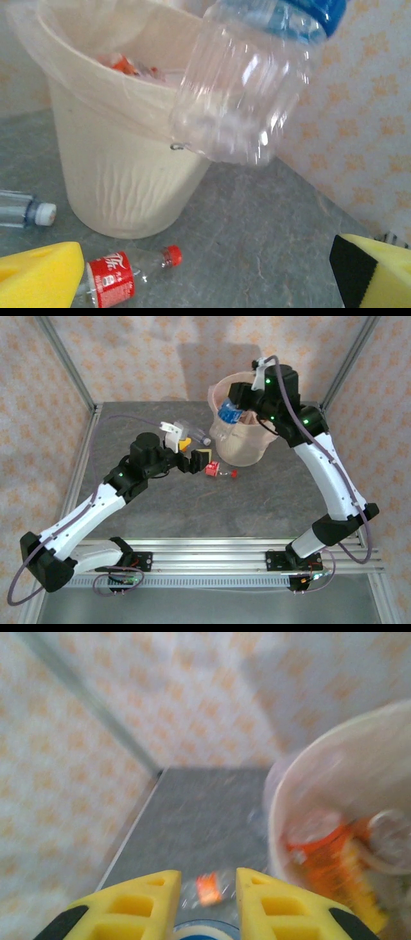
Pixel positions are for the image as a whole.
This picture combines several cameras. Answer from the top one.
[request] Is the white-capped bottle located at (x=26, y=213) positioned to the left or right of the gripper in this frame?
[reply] Left
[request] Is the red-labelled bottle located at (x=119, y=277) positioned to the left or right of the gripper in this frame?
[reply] Left
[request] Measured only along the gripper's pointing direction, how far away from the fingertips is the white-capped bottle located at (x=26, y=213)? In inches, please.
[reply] Roughly 8.1 in
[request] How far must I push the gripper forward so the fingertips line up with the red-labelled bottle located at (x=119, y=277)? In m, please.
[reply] Roughly 0.147 m
